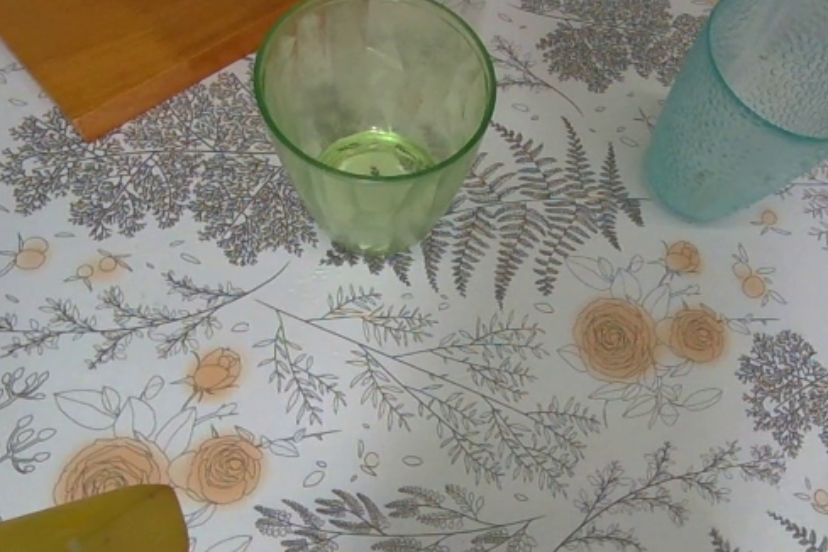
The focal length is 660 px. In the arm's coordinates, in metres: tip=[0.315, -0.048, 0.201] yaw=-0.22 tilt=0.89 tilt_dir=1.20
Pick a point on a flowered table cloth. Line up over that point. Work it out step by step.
Flowered table cloth: pixel (456, 456)
Spot straight below the gripper: (423, 550)
Offset right in the image ≈ 0.012 m
Offset up in the image ≈ 0.037 m
Image right, in the arm's axes = (cos(yaw), sin(yaw)) = (cos(-0.22), sin(-0.22)) = (0.976, -0.218)
Image up, in the arm's axes = (-sin(yaw), cos(yaw)) = (0.218, 0.976)
Move = offset right × image right + offset up × image up = 0.012 × (0.976, -0.218) + 0.037 × (0.218, 0.976) = (0.020, 0.033) m
New position = tip + move = (0.315, -0.048) + (0.020, 0.033) = (0.335, -0.015) m
Length of the move = √(0.020² + 0.033²) = 0.039 m
Lined up already (within 0.02 m)? 0.039 ≥ 0.02, so no
